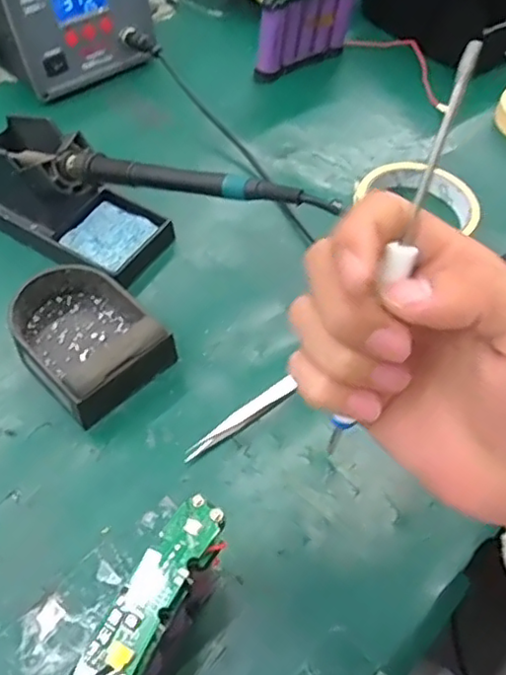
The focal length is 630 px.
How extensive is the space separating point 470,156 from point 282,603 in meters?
0.41

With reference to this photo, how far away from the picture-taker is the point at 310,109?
1.922 feet

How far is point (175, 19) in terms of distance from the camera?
65.5 cm

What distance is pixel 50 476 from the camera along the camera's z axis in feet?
1.19

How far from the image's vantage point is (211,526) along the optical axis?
26.3 centimetres

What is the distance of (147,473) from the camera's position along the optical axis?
0.37 metres

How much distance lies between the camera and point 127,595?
24.3cm

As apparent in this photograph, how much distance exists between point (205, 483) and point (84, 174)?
0.21 m

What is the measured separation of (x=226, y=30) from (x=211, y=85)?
100mm

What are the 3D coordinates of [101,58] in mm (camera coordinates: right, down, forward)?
(-141, -258, 570)

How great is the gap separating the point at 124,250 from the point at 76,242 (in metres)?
0.04

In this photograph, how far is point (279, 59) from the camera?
1.927ft

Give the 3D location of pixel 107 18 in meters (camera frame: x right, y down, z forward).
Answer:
(-0.133, -0.290, 0.559)

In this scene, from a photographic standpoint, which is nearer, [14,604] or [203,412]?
[14,604]

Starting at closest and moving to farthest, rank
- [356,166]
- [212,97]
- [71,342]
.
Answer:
[71,342] → [356,166] → [212,97]

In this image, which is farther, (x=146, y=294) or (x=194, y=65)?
(x=194, y=65)

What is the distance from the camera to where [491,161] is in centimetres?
55.2

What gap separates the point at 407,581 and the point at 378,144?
0.36 metres

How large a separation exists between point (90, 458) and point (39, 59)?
36.9cm

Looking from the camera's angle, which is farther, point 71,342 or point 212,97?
point 212,97

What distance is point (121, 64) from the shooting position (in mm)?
587

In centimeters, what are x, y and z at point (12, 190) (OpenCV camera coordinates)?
(-17.2, -10.5, 43.8)

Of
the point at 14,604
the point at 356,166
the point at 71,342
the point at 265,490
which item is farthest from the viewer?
the point at 356,166
